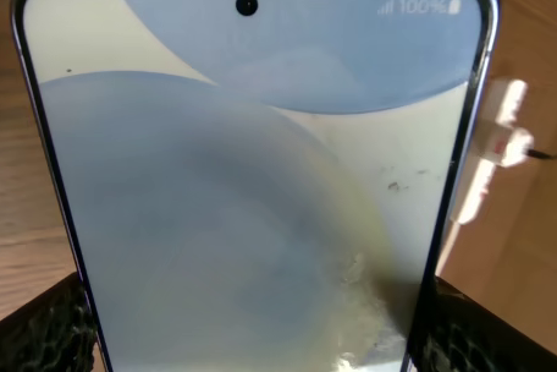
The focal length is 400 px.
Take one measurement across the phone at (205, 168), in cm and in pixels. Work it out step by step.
True span ≈ 7.5 cm
Edges: (50, 168), (458, 168)
Span in pixels = 458 − 50 = 408 px
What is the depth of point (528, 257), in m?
0.838
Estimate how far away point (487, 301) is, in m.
0.901
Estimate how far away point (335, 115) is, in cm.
6.7
